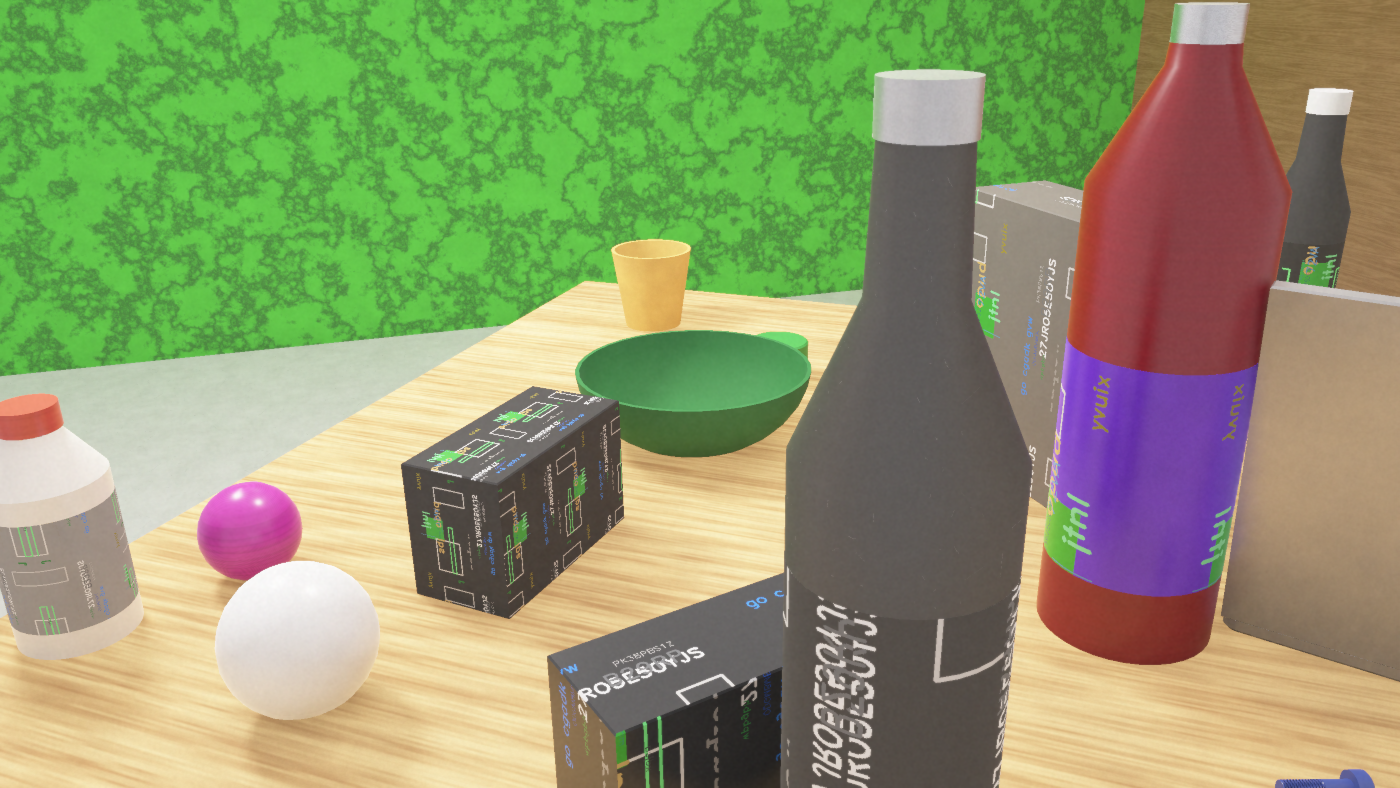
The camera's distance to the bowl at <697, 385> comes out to 87 cm.
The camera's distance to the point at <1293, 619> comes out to 55 cm.
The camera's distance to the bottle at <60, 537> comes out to 55 cm.
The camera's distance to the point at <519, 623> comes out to 59 cm.
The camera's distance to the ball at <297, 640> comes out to 48 cm.
